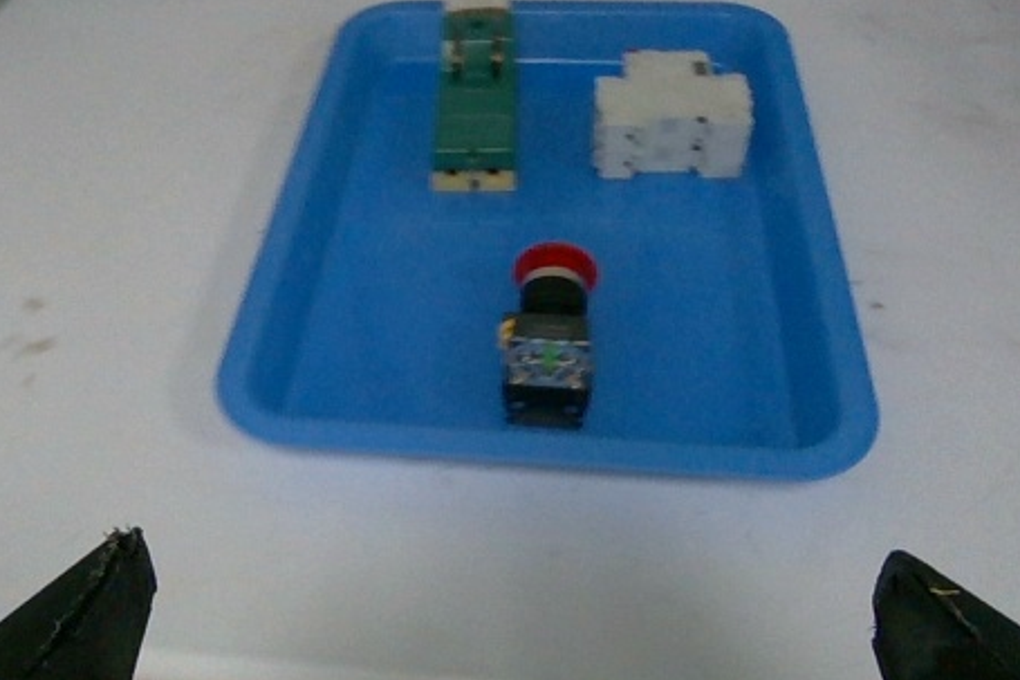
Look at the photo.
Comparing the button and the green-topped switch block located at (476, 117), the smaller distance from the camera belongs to the button.
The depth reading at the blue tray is 16.5in.
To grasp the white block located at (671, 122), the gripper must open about 3.1in.
